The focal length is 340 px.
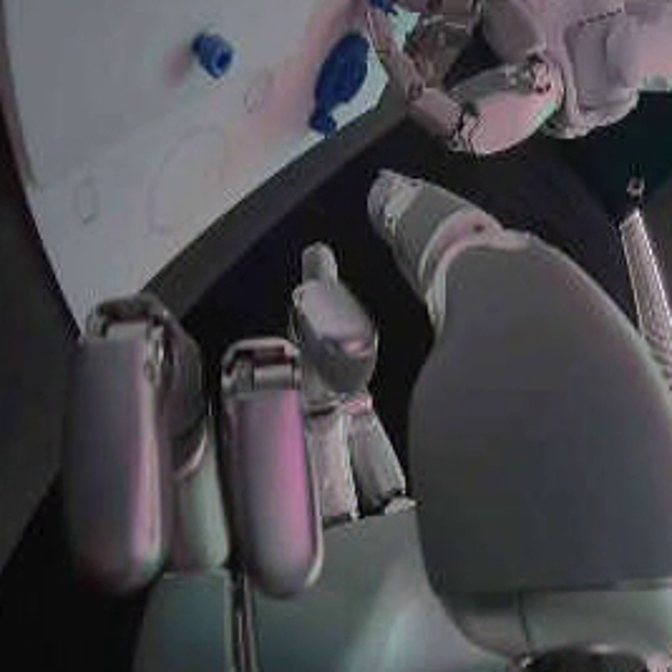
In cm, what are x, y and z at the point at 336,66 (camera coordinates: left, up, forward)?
(0.8, 17.0, 23.8)

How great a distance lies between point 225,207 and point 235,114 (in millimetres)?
75

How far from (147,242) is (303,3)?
0.148 m

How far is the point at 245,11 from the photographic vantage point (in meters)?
0.139

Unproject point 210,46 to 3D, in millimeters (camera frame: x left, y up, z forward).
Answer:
(58, 93, 119)

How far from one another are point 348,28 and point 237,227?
0.173 m

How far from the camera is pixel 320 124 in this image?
284 mm

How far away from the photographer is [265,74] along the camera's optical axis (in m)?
0.189

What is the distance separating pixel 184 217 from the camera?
21.7 cm

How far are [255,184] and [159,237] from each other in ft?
0.336

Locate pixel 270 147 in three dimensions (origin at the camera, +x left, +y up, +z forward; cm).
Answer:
(5.7, 12.0, 25.9)

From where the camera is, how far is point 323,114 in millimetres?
276

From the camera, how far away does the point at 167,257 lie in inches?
8.92

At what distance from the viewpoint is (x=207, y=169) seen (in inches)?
8.12

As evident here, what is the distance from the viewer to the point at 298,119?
0.268 meters

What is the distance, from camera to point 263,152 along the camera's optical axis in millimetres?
254
